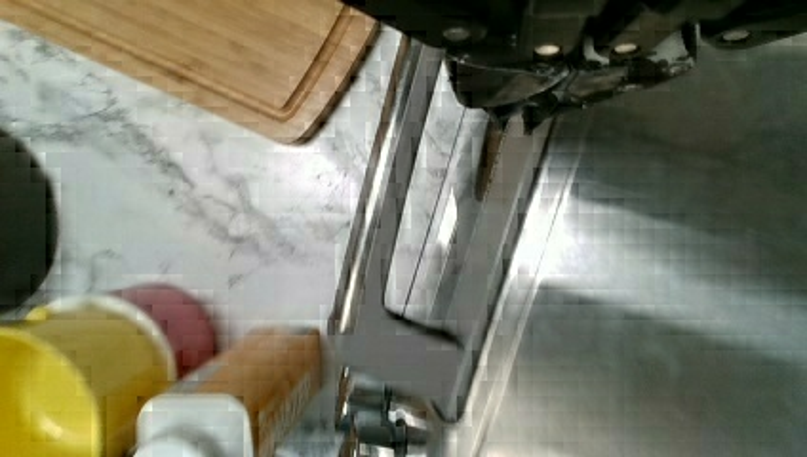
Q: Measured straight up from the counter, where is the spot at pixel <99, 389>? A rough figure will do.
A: Around 16 cm.
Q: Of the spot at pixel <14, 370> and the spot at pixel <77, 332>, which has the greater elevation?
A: The spot at pixel <77, 332>.
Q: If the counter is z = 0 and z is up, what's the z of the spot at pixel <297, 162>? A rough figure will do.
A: Around 0 cm.
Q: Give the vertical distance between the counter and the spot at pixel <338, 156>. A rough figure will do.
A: Around 0 cm.
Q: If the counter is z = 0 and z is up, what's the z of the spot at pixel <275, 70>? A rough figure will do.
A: Around 2 cm.
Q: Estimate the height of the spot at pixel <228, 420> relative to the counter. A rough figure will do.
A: Around 17 cm.
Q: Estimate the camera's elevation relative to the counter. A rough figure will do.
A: Around 44 cm.
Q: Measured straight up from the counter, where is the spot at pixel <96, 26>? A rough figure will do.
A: Around 2 cm.
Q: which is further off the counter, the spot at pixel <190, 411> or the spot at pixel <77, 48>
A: The spot at pixel <190, 411>.
